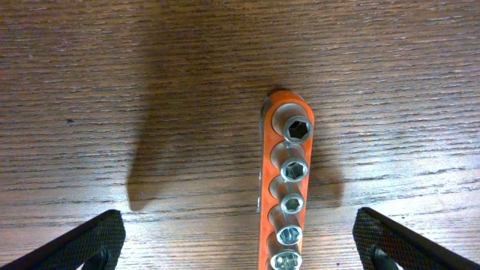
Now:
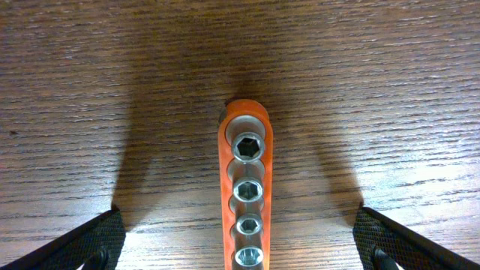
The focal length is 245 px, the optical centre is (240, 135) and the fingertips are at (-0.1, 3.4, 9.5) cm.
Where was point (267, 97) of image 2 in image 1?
[305, 88]
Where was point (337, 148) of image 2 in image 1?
[367, 138]
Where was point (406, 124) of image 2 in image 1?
[430, 115]
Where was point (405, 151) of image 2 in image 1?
[429, 140]
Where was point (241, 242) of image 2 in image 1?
[281, 222]
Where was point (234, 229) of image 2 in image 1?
[275, 210]
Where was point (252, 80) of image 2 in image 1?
[293, 73]
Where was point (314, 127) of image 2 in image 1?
[347, 118]
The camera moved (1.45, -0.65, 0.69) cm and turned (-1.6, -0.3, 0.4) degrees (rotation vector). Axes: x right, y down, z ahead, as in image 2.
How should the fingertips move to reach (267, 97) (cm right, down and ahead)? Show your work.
Match in image 1: (305, 88)
Lens distortion: small
With the camera's turn undone = (305, 88) rotated by (1.6, 0.3, -0.4) degrees = (306, 80)
Shift in x = 306 − 267 = 39 px
Pixels from centre = 306 − 240 = 66 px
Depth = (focal length × move right − pixels from centre × move ahead) / shift = (245 × 1.45 − 66 × 0.69) / 39 = (355.25 − 45.54) / 39 = 309.71 / 39 = 7.9 cm
Right of the camera = (x − centre x) × depth / focal length = (267 − 240) × 7.9 / 245 = 0.9 cm
Down from the camera = (y − centre y) × depth / focal length = (97 − 135) × 7.9 / 245 = -1.2 cm
From the fingertips = (right, down, depth) − fingertips = (0.9, -1.2, 7.9) − (-0.1, 3.4, 9.5) = (1.0, -4.6, -1.6) cm
Between the fingers? no
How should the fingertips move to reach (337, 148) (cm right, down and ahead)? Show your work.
Match in image 1: (367, 138)
Lens distortion: small
With the camera's turn undone = (367, 138) rotated by (1.6, 0.3, -0.4) degrees = (369, 130)
Shift in x = 369 − 337 = 32 px
Pixels from centre = 369 − 240 = 129 px
Depth = (focal length × move right − pixels from centre × move ahead) / shift = (245 × 1.45 − 129 × 0.69) / 32 = (355.25 − 89.01) / 32 = 266.24 / 32 = 8.3 cm
Right of the camera = (x − centre x) × depth / focal length = (337 − 240) × 8.3 / 245 = 3.3 cm
Down from the camera = (y − centre y) × depth / focal length = (148 − 135) × 8.3 / 245 = 0.4 cm
From the fingertips = (right, down, depth) − fingertips = (3.3, 0.4, 8.3) − (-0.1, 3.4, 9.5) = (3.4, -3.0, -1.2) cm
Between the fingers? no
